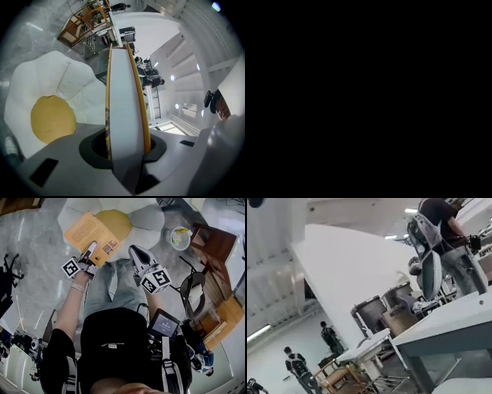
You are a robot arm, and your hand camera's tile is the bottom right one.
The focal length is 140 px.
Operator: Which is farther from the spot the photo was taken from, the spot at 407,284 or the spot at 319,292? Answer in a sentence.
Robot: I think the spot at 407,284.
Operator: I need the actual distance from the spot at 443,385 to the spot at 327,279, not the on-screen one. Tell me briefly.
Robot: Straight line: 2.31m.
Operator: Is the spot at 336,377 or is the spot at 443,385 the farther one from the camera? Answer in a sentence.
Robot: My answer is the spot at 336,377.
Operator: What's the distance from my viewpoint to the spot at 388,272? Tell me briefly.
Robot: Approximately 3.78m.
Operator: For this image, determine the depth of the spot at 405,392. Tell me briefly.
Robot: Roughly 1.38m.
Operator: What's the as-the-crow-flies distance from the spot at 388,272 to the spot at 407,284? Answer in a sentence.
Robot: They're about 0.82m apart.
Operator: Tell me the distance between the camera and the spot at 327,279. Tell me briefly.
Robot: 2.47m.
